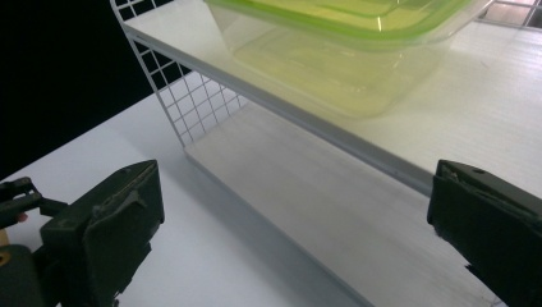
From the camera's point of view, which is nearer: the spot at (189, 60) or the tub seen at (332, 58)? The tub seen at (332, 58) is nearer the lens.
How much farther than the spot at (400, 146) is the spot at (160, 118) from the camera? Something like 14.7 in.
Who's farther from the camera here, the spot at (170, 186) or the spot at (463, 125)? The spot at (170, 186) sits farther back.
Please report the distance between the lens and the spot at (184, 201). Maybe 14.6 in.
